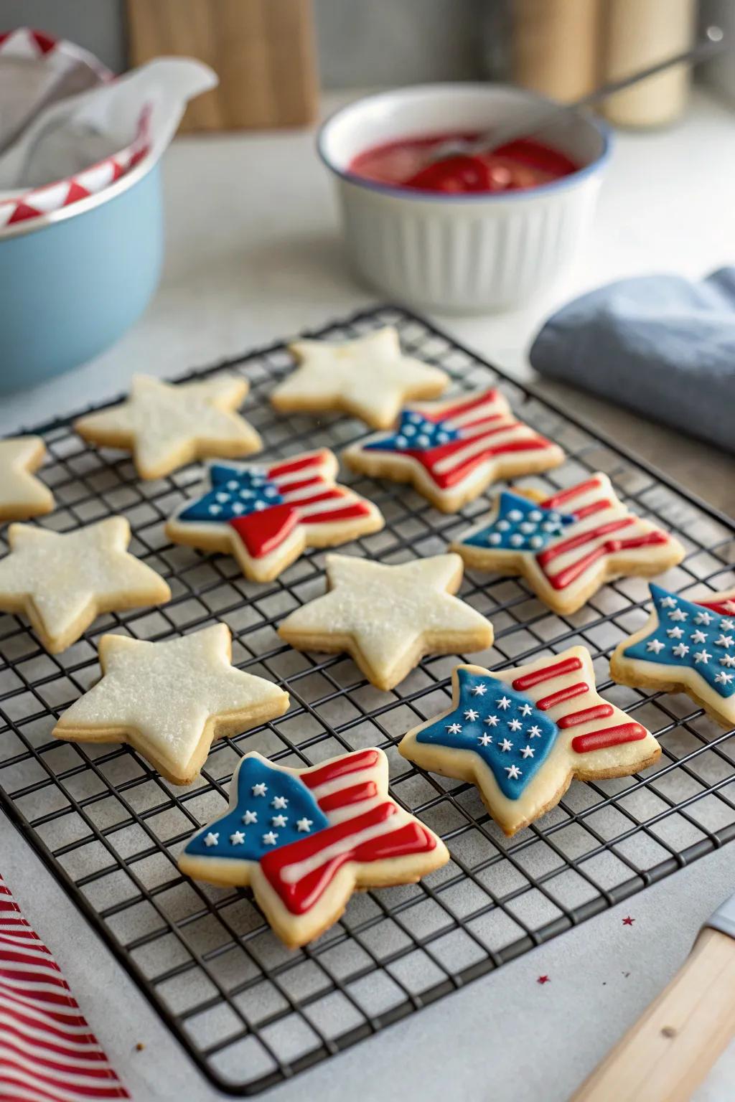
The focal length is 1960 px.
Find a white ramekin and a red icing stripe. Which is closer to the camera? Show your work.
White ramekin: pixel (461, 225), depth ≈ 69.1 cm
Red icing stripe: pixel (601, 552), depth ≈ 56.4 cm
Compare the depths: 56.4 < 69.1
Closer: red icing stripe
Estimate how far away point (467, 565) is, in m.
0.575
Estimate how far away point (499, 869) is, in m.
0.487
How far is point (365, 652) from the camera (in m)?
0.533
